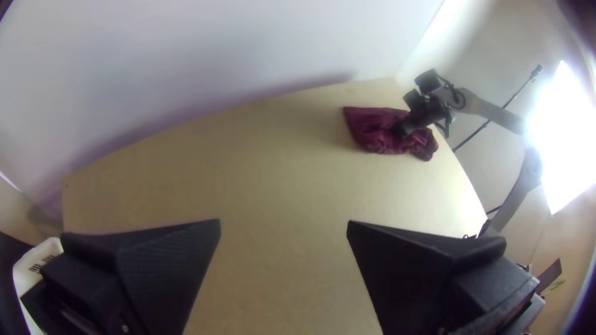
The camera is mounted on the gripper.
Guess how far the surface at (x=178, y=53) is from the lens. Use centimetres. Roughly is fine. Just the number.

41

Tell me how far into the scene the surface at (x=284, y=306) sits, measured from the camera. Use centimetres. Roughly is fine. Just the number.

34

Which one is farther, camera-wise: the surface at (x=300, y=296) or the surface at (x=201, y=249)?

surface at (x=300, y=296)

The surface at (x=411, y=43) or the surface at (x=121, y=218), farther from camera?

surface at (x=411, y=43)

In this picture, how far from the camera is the surface at (x=210, y=75)? Use centimetres. Roughly is fine. Just the number.

52

